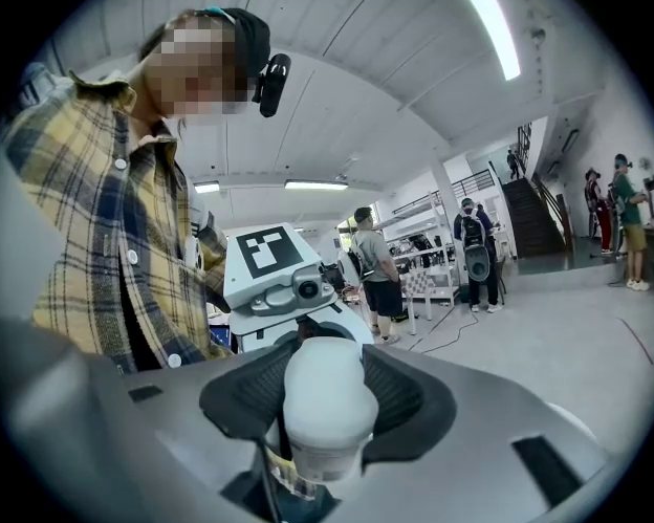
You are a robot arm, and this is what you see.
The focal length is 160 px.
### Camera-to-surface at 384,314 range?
Roughly 1.78 m.

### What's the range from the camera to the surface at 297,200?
Roughly 3.54 m.

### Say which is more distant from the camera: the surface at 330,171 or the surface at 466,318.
The surface at 330,171.

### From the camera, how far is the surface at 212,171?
Roughly 1.84 m.

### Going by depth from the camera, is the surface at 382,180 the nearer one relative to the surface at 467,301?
Nope.

